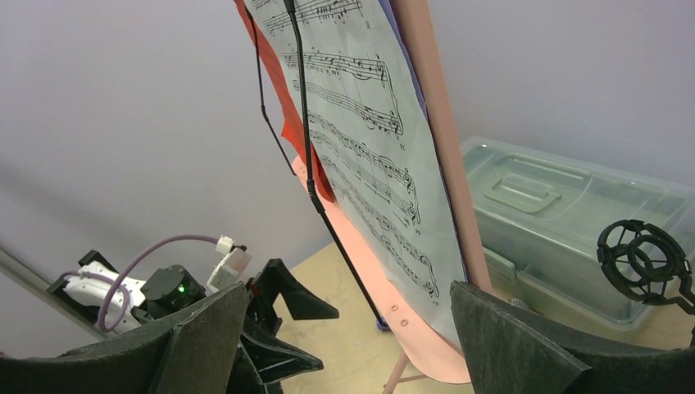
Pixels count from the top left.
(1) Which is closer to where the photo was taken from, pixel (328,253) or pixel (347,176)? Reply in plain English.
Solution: Measured from the camera, the closer of pixel (328,253) and pixel (347,176) is pixel (347,176).
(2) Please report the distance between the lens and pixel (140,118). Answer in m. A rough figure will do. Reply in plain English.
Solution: The camera sees pixel (140,118) at a depth of 0.75 metres.
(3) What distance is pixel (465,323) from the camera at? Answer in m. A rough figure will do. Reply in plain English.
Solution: Looking through the camera, pixel (465,323) is about 0.12 metres away.
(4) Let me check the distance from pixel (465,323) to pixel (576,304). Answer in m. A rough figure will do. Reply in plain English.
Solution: Measured point to point, pixel (465,323) and pixel (576,304) are 0.50 metres apart.
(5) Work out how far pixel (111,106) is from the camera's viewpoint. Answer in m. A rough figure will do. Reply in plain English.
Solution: In this image, the depth of pixel (111,106) is roughly 0.72 metres.
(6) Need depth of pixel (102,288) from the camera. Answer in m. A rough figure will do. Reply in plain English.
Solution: The estimated depth of pixel (102,288) from the camera is 0.57 metres.
